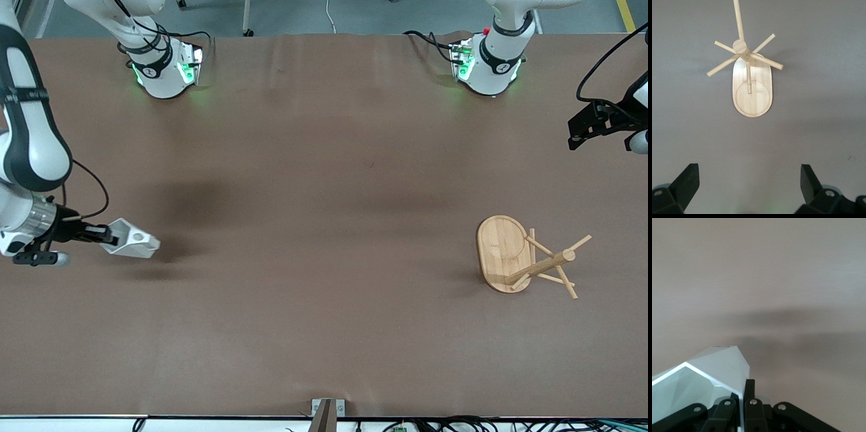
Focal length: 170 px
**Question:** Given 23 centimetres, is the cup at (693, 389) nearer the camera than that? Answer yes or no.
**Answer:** Yes

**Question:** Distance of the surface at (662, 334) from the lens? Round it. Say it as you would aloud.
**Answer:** Forty-two centimetres

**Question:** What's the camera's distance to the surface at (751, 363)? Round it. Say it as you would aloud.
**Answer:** Thirty-four centimetres

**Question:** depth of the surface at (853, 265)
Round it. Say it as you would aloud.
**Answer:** Twenty-six centimetres

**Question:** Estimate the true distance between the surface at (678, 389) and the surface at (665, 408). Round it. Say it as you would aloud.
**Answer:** Two centimetres

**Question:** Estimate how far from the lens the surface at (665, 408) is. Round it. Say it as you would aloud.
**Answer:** Fifteen centimetres

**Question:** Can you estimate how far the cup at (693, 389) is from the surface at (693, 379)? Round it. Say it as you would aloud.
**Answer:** One centimetre

